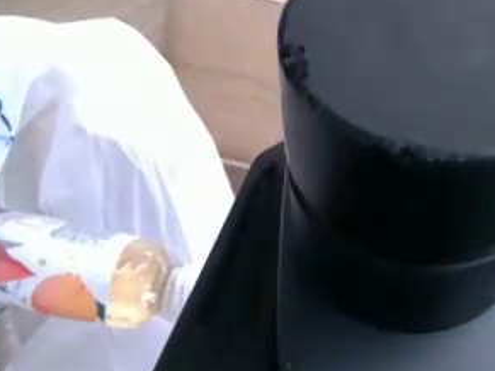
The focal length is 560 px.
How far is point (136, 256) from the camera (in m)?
0.378
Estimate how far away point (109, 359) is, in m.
0.484
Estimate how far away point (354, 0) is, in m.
0.063
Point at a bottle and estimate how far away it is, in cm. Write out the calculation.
Position in the image: (80, 276)
Opposite edges: (68, 317), (86, 234)
Span in the image = √((86 - 68)² + (317 - 234)²) = 85 px
True span ≈ 5.9 cm
Depth = focal length × true span / span in the image = 560 × 5.9 / 85 = 38.9 cm
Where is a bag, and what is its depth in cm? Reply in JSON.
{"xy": [53, 130], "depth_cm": 41.8}
